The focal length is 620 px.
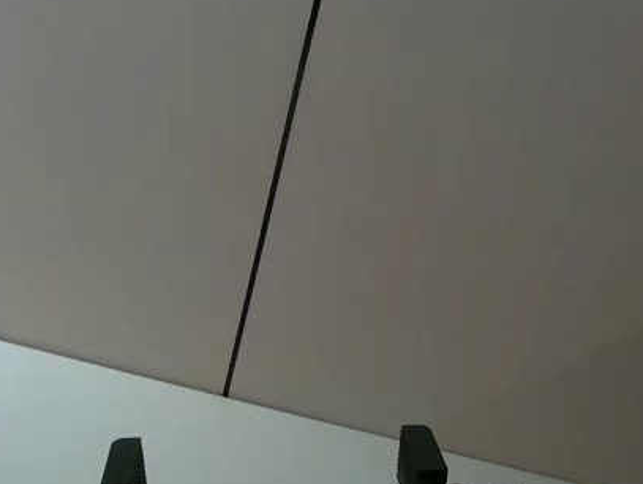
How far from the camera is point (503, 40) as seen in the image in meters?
0.377

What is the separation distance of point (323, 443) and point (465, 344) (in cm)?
13.3

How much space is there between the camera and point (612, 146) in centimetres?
40.1

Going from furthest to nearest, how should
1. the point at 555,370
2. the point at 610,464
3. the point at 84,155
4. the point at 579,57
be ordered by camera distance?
1. the point at 610,464
2. the point at 555,370
3. the point at 84,155
4. the point at 579,57

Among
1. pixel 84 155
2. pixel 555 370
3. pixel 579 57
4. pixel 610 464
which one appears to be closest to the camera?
pixel 579 57

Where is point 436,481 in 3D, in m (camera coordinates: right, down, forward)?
(0.029, 0.062, 0.161)

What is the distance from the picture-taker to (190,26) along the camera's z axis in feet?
1.237

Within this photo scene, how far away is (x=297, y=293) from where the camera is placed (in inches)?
17.78

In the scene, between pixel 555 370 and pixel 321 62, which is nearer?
pixel 321 62

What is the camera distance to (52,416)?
0.422 m

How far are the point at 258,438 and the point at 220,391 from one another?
52mm

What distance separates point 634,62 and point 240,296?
28.8 cm

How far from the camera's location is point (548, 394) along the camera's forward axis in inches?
18.97

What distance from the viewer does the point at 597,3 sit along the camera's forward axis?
14.49 inches

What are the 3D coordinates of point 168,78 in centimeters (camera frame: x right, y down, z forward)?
(-9.7, -10.4, 39.1)

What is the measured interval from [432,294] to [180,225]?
0.603ft

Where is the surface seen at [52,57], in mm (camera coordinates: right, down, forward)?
(-172, -118, 386)

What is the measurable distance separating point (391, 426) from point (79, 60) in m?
0.355

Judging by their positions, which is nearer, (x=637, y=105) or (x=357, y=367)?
(x=637, y=105)

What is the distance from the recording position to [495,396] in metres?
0.484

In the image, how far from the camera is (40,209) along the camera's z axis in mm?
430

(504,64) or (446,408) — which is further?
(446,408)

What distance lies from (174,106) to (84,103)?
0.061 metres
